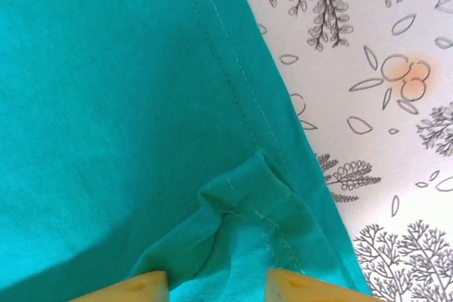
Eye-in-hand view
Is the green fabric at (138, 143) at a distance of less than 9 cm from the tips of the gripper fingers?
yes

